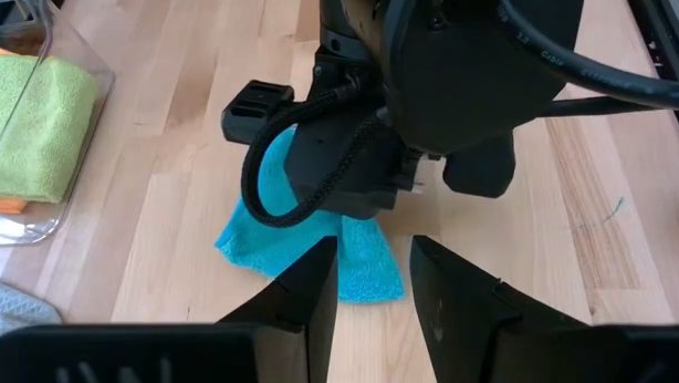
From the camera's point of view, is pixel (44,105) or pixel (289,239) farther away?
pixel (44,105)
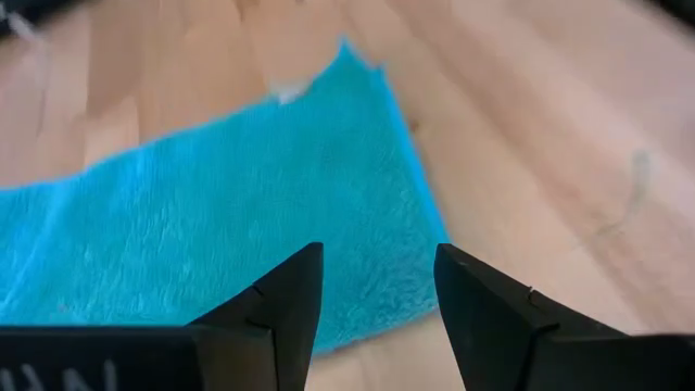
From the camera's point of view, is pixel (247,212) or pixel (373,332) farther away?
pixel (247,212)
